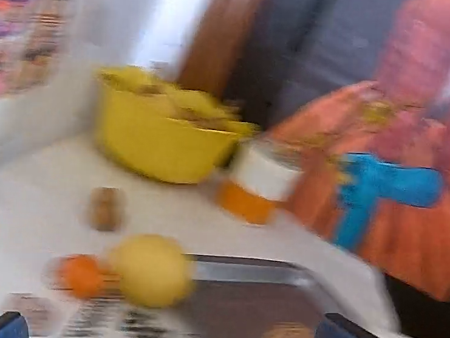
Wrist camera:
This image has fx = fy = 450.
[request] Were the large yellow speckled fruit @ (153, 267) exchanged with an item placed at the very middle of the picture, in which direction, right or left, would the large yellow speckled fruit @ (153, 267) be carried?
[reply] right
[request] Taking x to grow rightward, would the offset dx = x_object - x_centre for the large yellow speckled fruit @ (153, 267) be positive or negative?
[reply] negative
